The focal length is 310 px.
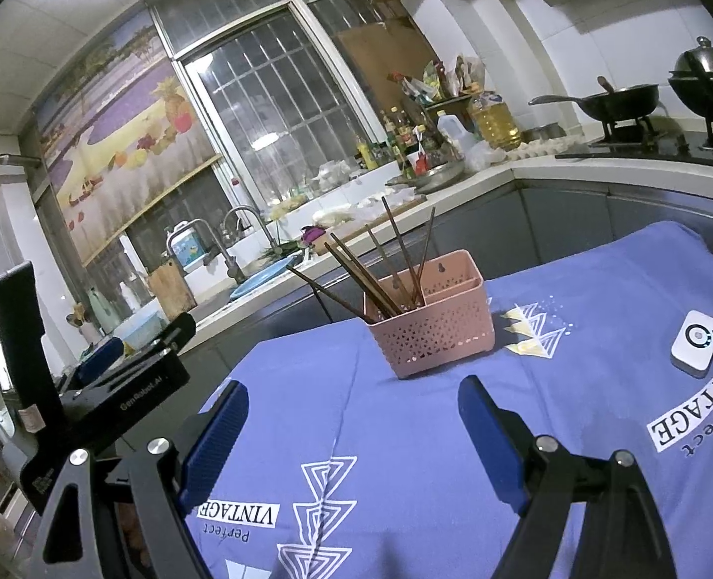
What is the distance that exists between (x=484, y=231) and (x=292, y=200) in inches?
33.90

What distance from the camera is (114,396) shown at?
0.339ft

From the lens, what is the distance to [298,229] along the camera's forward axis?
134.1cm

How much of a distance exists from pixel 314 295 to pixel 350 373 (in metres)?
0.427

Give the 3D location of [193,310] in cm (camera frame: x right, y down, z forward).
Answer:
(-75.8, 9.1, 129.0)

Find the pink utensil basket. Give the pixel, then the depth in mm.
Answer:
[433, 328], 388 mm

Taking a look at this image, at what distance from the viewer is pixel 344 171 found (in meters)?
1.347

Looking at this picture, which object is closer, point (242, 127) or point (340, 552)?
point (340, 552)

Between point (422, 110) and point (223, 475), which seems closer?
point (223, 475)

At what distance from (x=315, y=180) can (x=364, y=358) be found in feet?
3.357

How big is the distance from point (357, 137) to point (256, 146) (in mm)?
532

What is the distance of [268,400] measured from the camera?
536 mm

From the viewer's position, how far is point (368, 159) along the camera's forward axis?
133.3 cm

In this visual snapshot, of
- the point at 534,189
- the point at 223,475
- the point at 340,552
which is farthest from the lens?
the point at 534,189

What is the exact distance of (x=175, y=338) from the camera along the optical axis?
0.166m

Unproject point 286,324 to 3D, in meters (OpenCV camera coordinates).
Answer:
(-0.213, 0.107, 0.911)

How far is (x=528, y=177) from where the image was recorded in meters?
0.798

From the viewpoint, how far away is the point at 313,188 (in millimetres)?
1368
